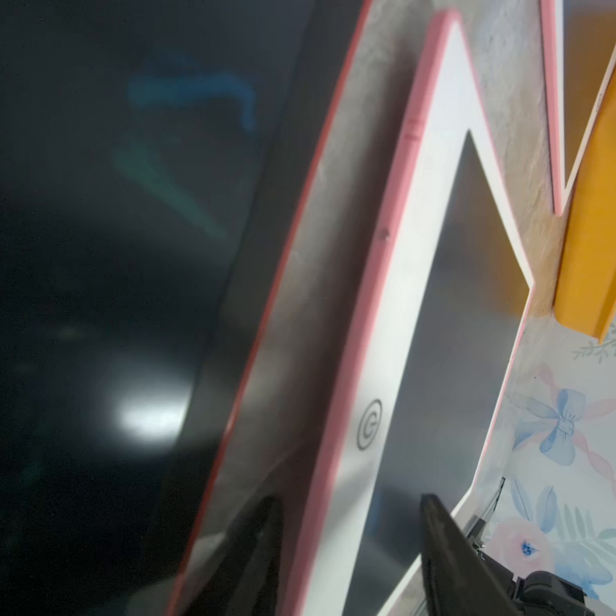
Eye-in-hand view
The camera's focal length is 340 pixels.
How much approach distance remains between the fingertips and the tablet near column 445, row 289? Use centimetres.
~4.1 centimetres
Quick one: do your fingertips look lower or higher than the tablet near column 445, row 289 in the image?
Lower
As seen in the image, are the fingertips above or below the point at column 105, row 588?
Above
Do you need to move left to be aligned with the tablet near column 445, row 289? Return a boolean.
False
